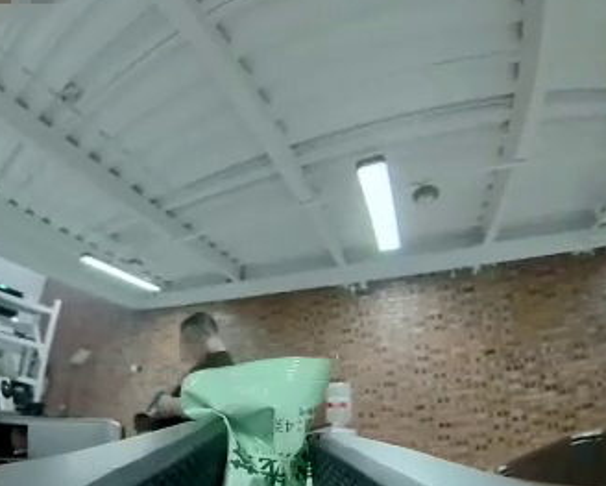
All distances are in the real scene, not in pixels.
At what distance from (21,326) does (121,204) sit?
8.374 ft

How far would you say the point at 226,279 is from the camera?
509.1 cm

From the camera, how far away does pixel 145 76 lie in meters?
1.96

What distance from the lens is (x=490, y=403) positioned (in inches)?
108.47

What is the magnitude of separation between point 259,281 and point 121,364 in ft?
12.85

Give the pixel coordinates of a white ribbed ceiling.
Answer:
[418, 54]

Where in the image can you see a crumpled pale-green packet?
[272, 440]

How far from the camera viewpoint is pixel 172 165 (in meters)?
2.83

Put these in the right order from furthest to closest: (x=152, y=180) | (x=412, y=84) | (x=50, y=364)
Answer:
(x=50, y=364) > (x=152, y=180) > (x=412, y=84)

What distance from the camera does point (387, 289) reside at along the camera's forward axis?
3963 millimetres

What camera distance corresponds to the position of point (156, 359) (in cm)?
476.8

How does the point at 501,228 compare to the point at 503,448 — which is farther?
the point at 501,228

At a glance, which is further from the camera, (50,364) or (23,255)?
(50,364)

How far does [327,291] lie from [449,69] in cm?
323.1

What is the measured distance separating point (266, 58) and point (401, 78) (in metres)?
1.03

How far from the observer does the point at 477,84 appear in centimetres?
201.5

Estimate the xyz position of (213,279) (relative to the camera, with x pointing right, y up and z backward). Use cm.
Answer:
(-174.3, -70.0, -518.6)

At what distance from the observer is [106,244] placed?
4.04 metres

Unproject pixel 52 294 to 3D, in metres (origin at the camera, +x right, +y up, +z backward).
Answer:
(-6.554, -1.143, -5.503)
